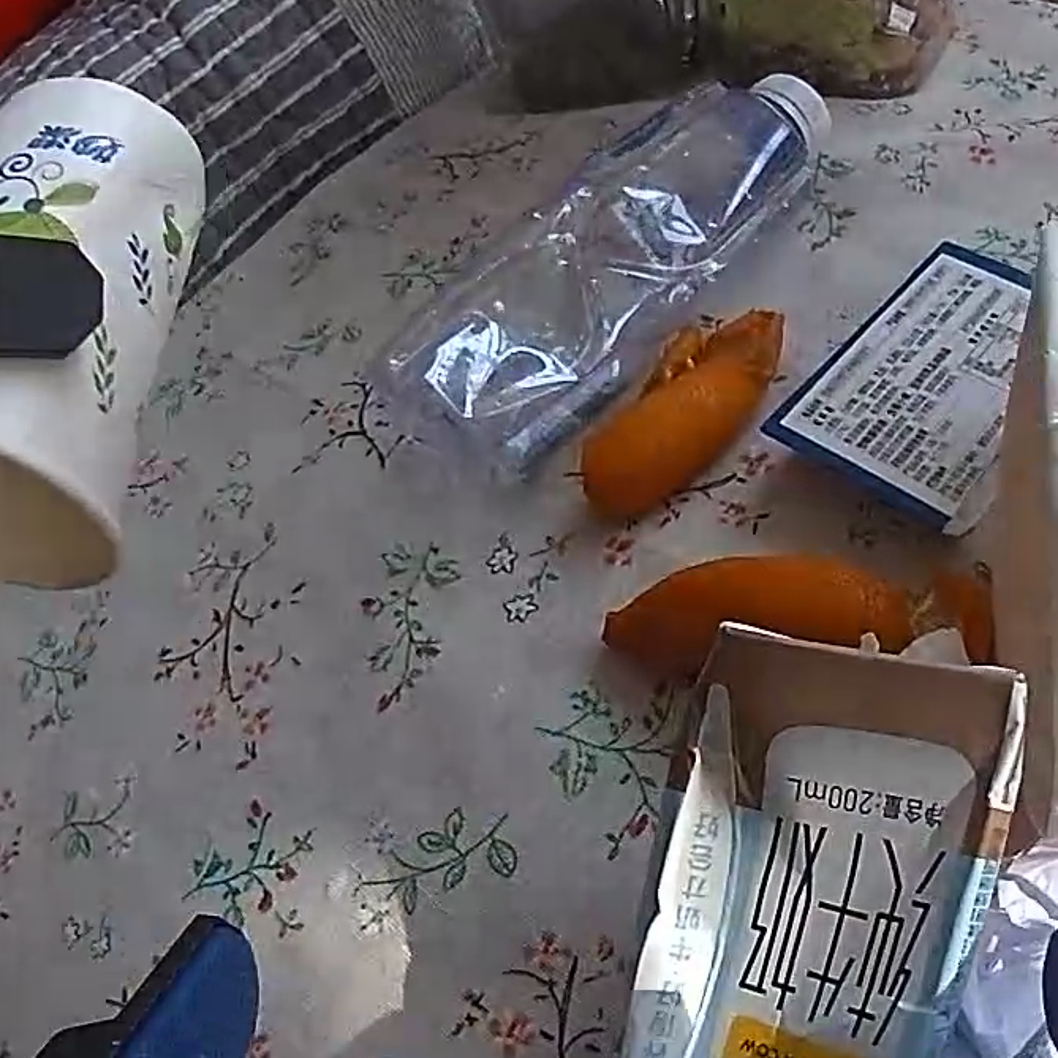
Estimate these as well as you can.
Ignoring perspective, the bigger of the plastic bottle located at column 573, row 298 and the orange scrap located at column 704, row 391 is the plastic bottle.
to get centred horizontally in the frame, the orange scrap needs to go left.
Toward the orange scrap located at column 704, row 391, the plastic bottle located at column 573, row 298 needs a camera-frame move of 36 mm right, 29 mm down and 4 mm back.
